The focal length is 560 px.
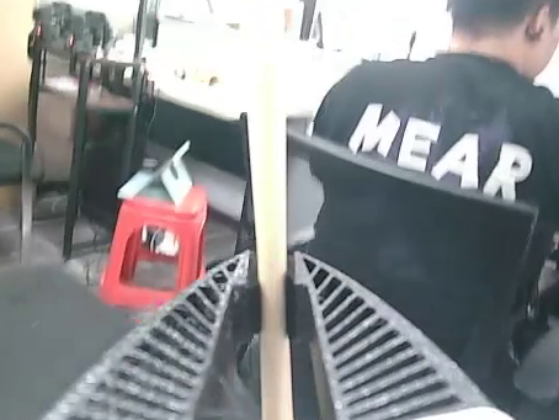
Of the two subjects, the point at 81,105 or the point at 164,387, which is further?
the point at 81,105

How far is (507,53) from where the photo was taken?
78.5 cm

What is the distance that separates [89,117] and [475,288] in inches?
62.97

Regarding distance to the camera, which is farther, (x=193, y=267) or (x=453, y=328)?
(x=193, y=267)

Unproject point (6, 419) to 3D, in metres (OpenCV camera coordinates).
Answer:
(-0.208, 0.159, 0.450)

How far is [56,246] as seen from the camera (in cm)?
197.8

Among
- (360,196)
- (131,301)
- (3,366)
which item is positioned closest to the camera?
(3,366)

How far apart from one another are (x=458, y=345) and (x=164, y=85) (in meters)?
1.659

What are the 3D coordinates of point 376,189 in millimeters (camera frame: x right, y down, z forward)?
(121, -26, 696)

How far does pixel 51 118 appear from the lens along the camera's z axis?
2124mm

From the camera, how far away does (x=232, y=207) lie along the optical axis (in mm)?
2249

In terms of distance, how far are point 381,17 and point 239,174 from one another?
0.881 metres

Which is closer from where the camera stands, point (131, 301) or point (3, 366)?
point (3, 366)

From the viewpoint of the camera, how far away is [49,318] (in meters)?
0.571

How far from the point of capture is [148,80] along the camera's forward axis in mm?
2035

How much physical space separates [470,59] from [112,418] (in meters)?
0.785

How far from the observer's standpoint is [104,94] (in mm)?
1975

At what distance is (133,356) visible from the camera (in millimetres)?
98

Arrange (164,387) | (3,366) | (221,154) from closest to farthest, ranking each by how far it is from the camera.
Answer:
1. (164,387)
2. (3,366)
3. (221,154)

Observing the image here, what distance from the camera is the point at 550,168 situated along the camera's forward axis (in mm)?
722

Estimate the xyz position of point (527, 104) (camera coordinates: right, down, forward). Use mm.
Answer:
(334, -142, 733)

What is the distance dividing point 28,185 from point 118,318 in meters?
1.247

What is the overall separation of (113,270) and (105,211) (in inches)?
20.32
